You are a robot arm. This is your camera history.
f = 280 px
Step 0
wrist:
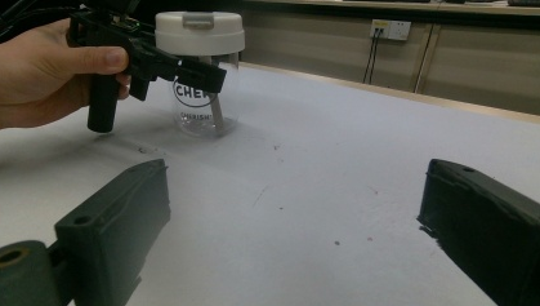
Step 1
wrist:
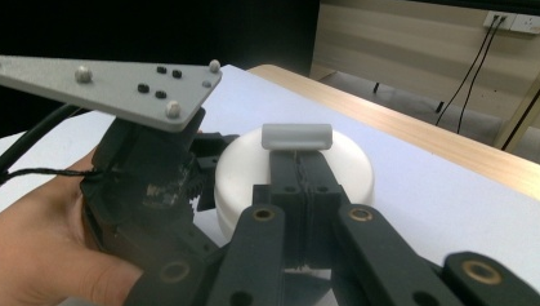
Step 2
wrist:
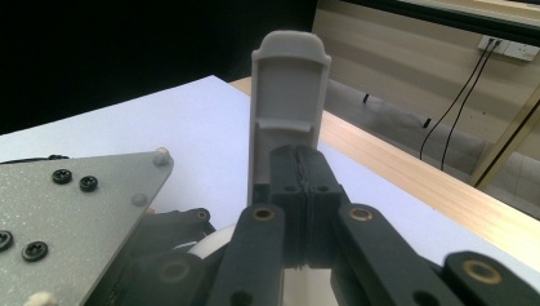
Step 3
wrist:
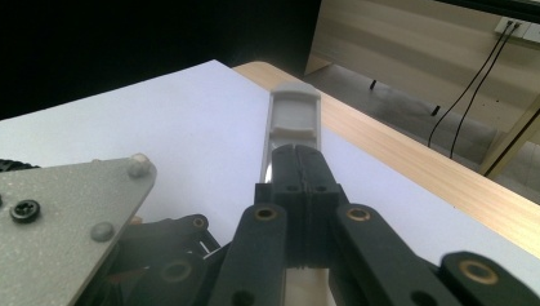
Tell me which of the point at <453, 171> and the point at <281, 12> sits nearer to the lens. the point at <453, 171>
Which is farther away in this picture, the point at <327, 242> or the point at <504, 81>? the point at <504, 81>
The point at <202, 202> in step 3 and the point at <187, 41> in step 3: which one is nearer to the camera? the point at <202, 202> in step 3
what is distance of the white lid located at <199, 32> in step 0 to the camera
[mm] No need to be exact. approximately 230 mm
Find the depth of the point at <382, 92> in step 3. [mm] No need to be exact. approximately 1830 mm
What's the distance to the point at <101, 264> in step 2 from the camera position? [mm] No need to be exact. approximately 65 mm
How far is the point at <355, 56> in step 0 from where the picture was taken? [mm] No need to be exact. approximately 1439 mm
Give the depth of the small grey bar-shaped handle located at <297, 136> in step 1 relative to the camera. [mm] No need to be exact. approximately 110 mm
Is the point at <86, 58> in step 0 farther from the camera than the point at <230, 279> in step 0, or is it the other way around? the point at <86, 58> in step 0
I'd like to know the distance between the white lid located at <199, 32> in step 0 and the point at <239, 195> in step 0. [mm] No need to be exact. approximately 137 mm
